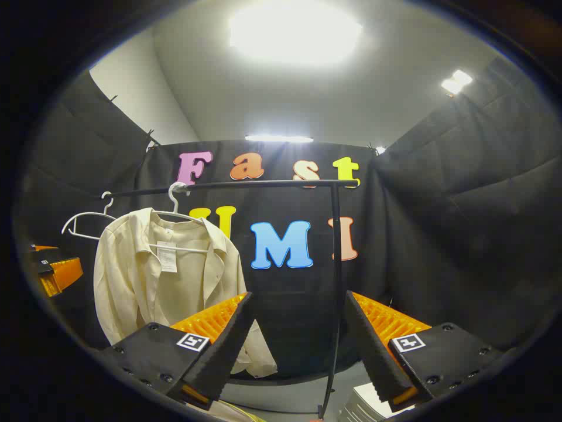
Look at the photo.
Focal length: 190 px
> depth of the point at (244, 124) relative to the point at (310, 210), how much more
1.460 meters.
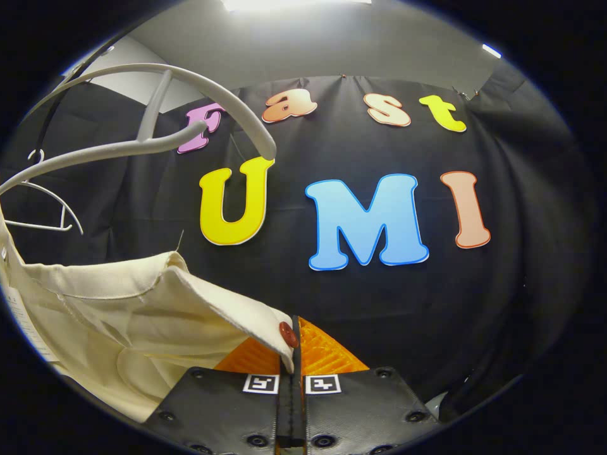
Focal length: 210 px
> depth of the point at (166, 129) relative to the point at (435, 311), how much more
0.305 meters.
